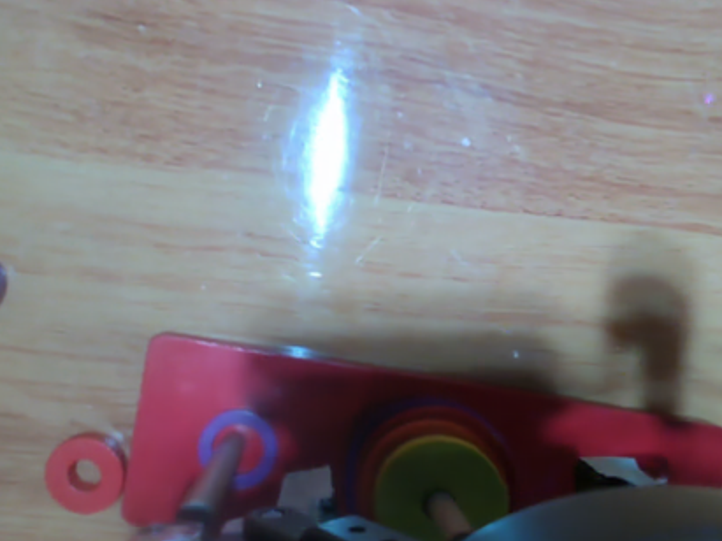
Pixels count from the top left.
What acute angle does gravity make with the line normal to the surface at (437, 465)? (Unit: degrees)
4
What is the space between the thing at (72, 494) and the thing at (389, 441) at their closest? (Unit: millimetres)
74
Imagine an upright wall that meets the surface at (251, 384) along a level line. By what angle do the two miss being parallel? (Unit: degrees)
88
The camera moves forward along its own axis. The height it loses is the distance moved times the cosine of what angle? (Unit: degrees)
3
